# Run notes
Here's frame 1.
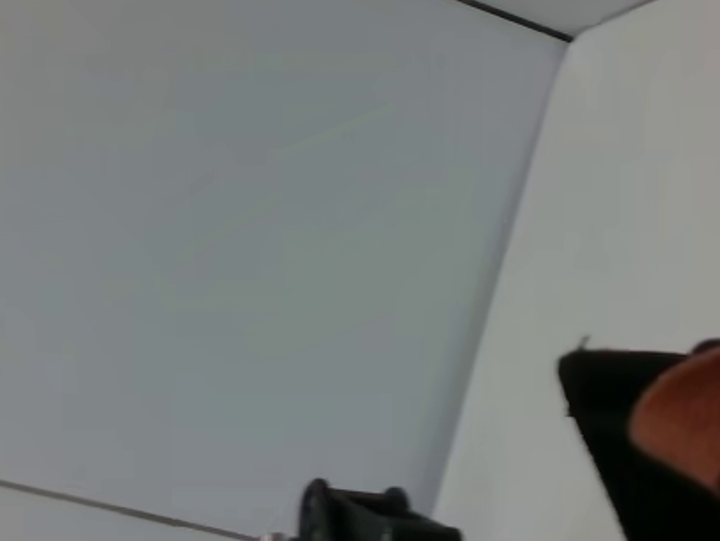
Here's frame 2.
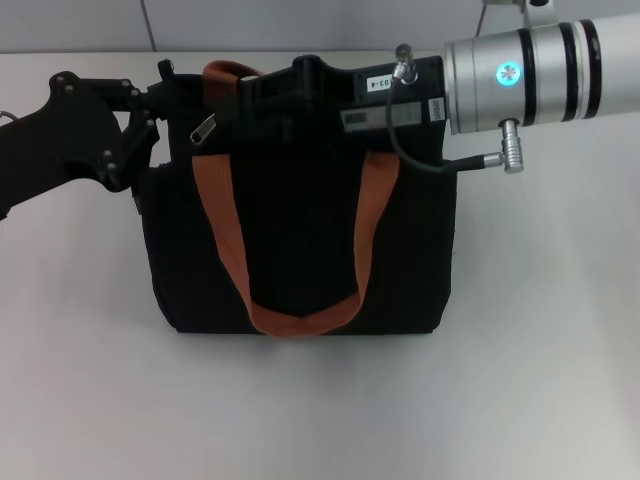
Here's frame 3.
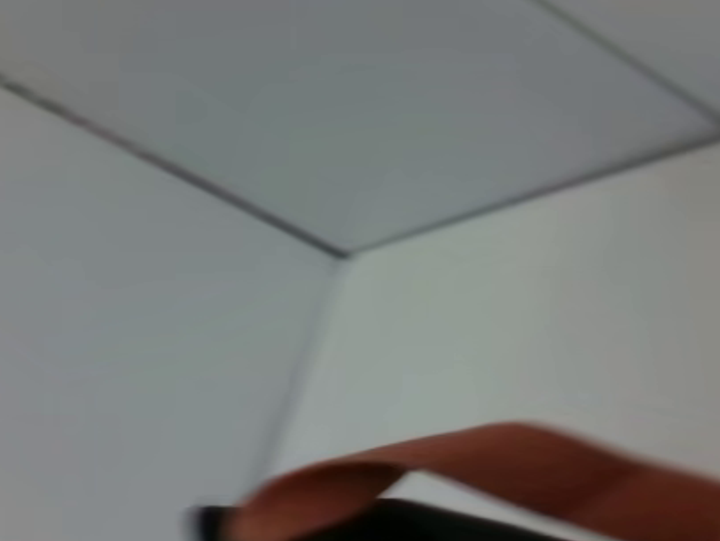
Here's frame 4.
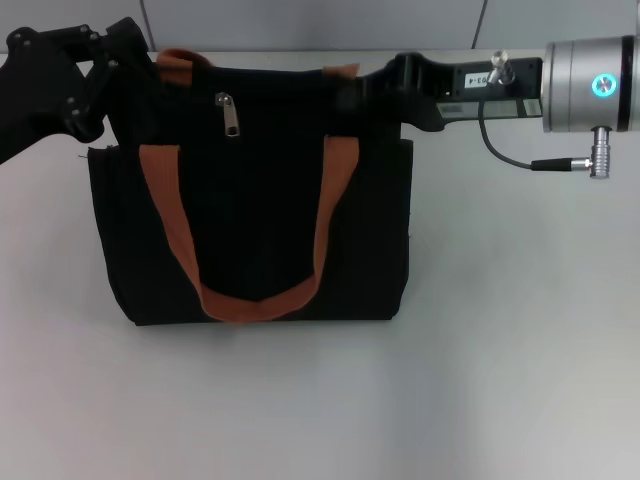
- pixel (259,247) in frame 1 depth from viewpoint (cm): 74.0
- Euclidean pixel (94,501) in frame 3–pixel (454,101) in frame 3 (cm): 39.5
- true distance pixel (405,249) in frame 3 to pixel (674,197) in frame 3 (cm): 30.9
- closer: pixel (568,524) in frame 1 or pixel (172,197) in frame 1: pixel (568,524) in frame 1
